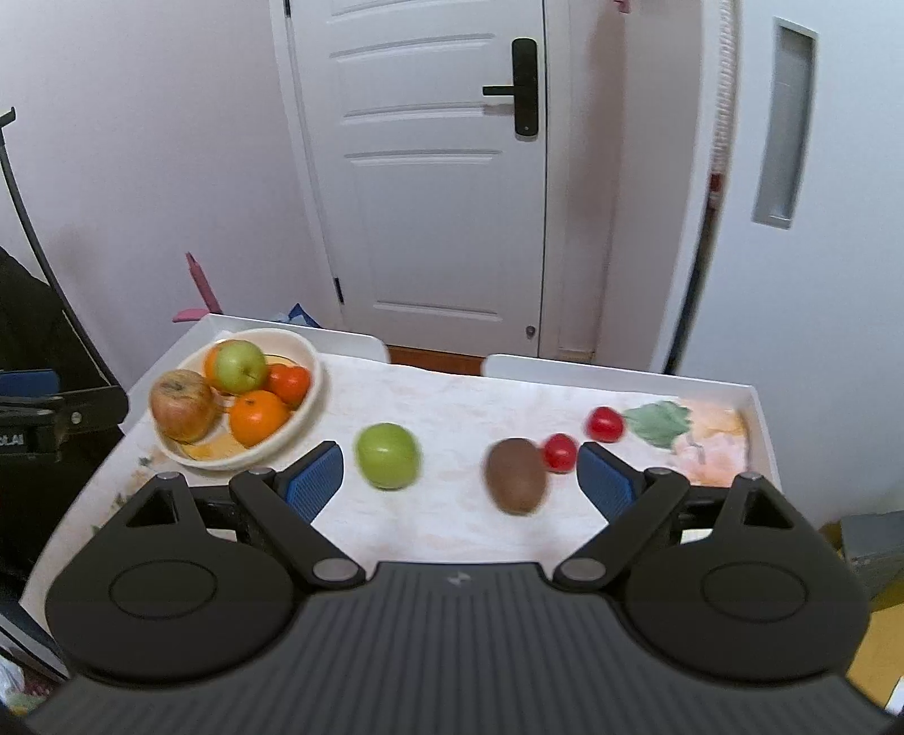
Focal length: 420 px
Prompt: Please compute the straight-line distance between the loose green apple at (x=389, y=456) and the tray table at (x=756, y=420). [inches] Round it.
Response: Approx. 13 in.

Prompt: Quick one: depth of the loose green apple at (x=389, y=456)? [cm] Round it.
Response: Approx. 31 cm.

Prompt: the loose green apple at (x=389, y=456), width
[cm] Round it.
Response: Approx. 5 cm.

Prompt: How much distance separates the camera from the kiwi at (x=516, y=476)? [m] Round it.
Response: Approx. 0.30 m.

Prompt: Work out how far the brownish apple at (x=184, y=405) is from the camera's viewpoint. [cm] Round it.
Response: Approx. 34 cm.

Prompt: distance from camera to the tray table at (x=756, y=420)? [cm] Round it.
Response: Approx. 31 cm.

